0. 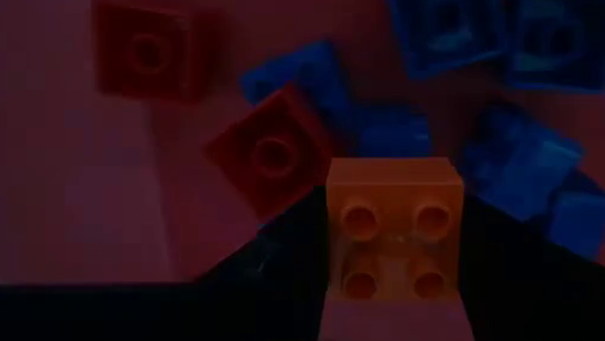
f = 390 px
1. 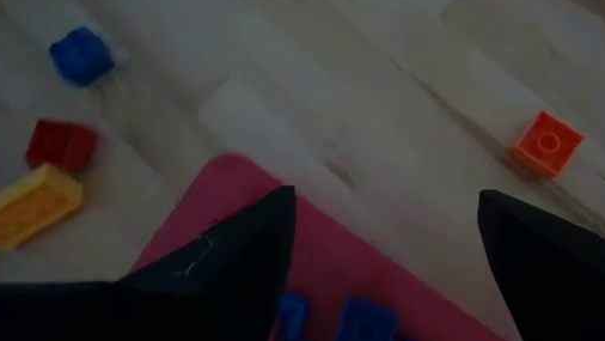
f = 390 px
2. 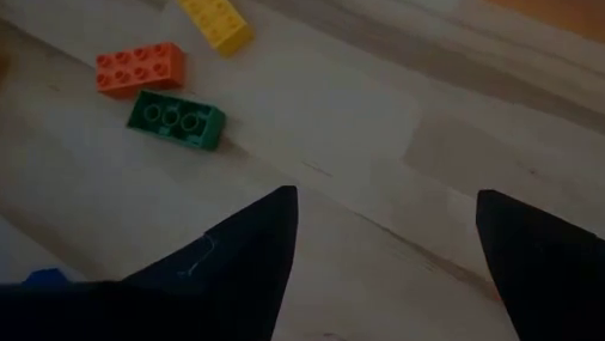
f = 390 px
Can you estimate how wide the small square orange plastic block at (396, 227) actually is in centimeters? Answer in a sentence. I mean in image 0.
I'd say 3.1 cm.
